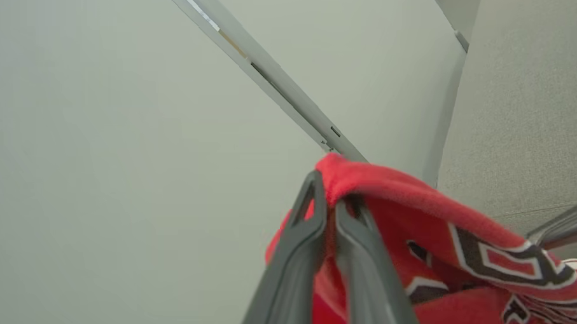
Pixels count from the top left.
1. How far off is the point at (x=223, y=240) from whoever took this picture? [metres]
About 0.571 metres.
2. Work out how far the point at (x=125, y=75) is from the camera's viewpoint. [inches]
The point at (x=125, y=75) sits about 20.9 inches away.
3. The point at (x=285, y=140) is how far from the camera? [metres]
Somewhere near 0.700 metres.
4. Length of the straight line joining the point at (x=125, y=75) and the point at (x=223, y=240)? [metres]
About 0.324 metres, straight-line.
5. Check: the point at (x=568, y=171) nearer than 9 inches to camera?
no
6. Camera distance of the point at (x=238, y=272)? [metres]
I'd say 0.571 metres.
